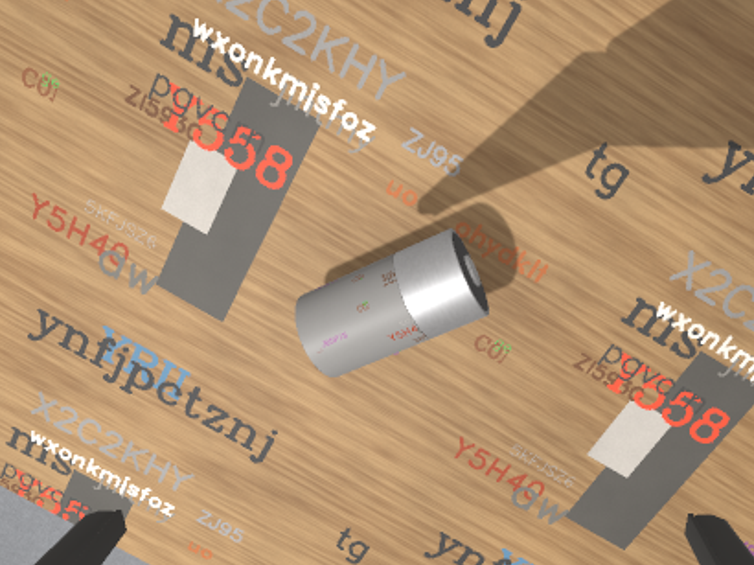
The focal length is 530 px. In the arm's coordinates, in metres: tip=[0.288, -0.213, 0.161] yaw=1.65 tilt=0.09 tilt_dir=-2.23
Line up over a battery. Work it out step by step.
Battery: pixel (390, 304)
Going straight down, the gripper lands at: (444, 333)
Offset right in the picture ≈ -0.017 m
Offset up in the picture ≈ 0.013 m
Picture right, in the arm's axes = (cos(yaw), sin(yaw)) = (cos(1.65), sin(1.65)) = (-0.079, 0.997)
Picture up, in the arm's axes = (-sin(yaw), cos(yaw)) = (-0.997, -0.079)
Move = offset right × picture right + offset up × picture up = -0.017 × (-0.079, 0.997) + 0.013 × (-0.997, -0.079) = (-0.012, -0.018) m
Goal = tip + move = (0.288, -0.213) + (-0.012, -0.018) = (0.276, -0.231) m
Length of the move = √((-0.012)² + (-0.018)²) = 0.022 m
Already lined up (within 0.02 m)? 0.022 ≥ 0.02, so no
